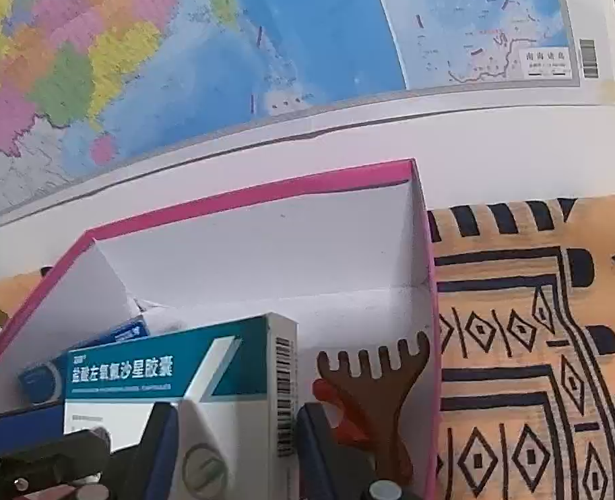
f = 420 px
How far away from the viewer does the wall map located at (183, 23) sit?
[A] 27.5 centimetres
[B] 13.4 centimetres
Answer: A
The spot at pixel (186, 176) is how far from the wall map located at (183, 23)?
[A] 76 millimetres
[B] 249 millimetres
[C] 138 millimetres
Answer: C
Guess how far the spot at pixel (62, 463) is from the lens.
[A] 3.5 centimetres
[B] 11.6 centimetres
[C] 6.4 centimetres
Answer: B
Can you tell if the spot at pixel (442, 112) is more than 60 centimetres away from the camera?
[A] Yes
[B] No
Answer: B
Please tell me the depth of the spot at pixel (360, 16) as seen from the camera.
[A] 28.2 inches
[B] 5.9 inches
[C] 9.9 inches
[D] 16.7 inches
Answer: C
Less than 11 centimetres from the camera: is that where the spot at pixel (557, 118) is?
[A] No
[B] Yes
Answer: A
